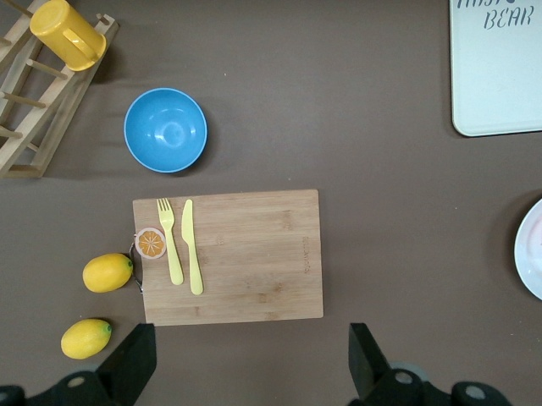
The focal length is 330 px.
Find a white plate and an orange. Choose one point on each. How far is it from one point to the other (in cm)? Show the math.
White plate: pixel (528, 249), depth ≈ 58.4 cm
Orange: pixel (149, 238), depth ≈ 58.0 cm
Gap in the image plane ≈ 67.7 cm
Depth gap = 58.4 − 58.0 = 0.4 cm
Straight-line distance = √(gap in the image plane² + depth gap²) = √(67.7² + 0.4²) = 67.7 cm
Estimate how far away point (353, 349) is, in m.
0.142
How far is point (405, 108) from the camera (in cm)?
57.4
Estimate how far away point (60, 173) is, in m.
0.584
